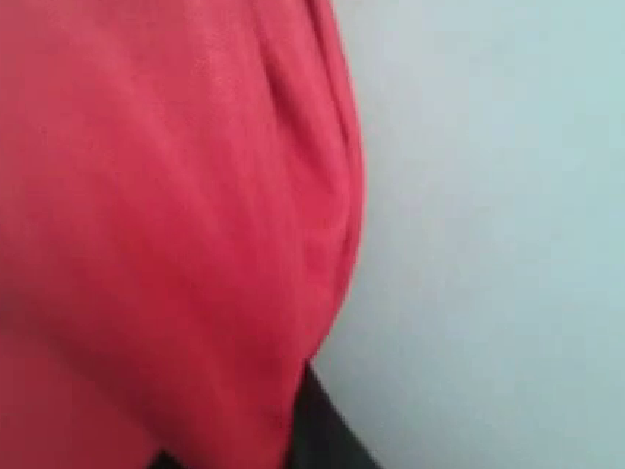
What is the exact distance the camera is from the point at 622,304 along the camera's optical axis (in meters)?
0.093

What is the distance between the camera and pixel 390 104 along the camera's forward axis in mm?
110

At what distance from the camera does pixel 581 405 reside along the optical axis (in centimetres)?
9.7

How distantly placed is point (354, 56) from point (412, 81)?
1.0cm

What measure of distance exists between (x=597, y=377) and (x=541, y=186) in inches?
1.00

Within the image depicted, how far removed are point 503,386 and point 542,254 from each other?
0.77 inches

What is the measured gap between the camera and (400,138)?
11.0 centimetres

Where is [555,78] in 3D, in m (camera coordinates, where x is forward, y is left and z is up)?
(0.096, -0.031, 0.020)

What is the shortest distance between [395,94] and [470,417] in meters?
0.048

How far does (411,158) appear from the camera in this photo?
0.109 metres

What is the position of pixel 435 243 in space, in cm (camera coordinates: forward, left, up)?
(10.8, -1.8, -0.1)

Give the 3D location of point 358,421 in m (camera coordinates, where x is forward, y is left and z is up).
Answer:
(0.117, -0.007, -0.030)

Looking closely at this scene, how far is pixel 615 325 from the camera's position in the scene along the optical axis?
0.308 ft

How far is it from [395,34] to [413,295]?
39 millimetres

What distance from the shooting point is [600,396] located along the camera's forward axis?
9.6 centimetres

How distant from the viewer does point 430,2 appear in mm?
105

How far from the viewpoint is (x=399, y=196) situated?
0.363 feet
